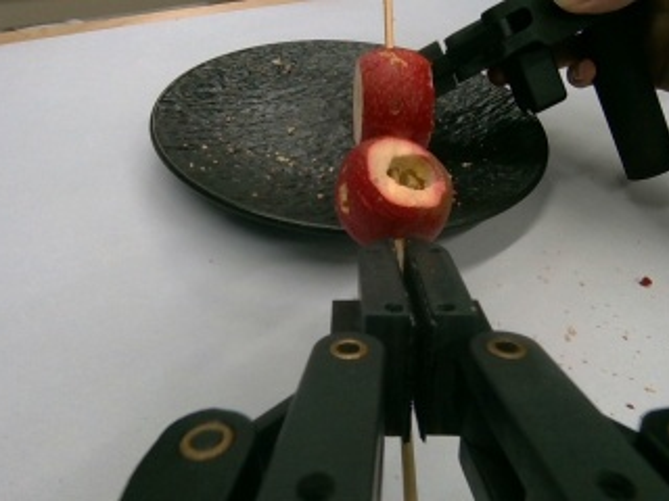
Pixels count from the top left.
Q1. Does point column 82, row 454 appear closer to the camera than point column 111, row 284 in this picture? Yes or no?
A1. Yes

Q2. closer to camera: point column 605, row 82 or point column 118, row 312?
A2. Point column 118, row 312

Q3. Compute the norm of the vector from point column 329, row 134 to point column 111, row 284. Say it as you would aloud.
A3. One hundred thirty-seven millimetres

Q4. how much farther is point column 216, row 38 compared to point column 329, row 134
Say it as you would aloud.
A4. One hundred twenty-three millimetres

